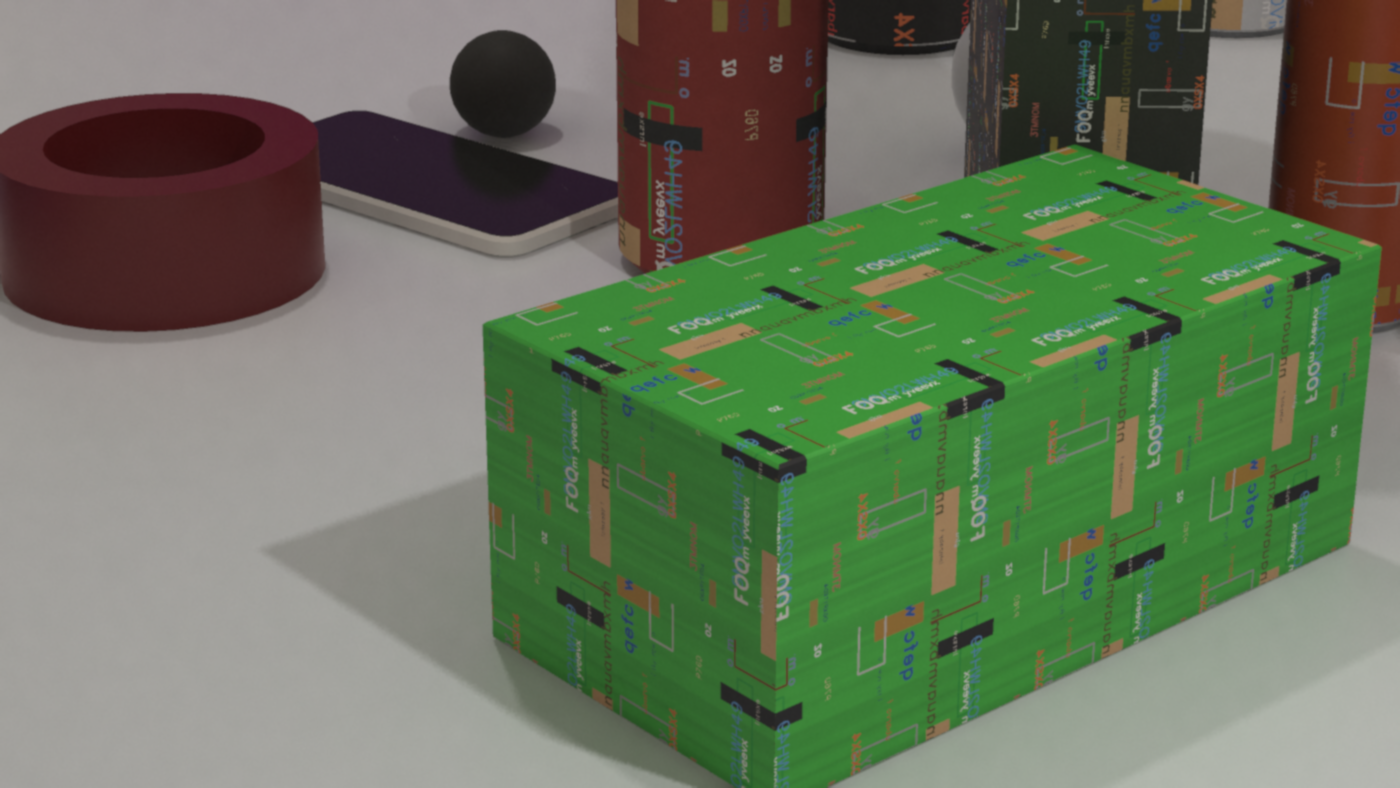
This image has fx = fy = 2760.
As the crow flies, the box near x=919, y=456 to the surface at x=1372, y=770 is five inches.
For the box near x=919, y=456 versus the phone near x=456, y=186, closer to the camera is the box.
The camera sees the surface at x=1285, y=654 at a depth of twenty-eight inches.
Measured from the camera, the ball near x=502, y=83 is forty-three inches away.
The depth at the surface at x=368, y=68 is forty-seven inches.
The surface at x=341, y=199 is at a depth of forty-one inches.
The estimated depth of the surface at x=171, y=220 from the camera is thirty-six inches.
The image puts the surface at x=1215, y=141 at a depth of forty-four inches.
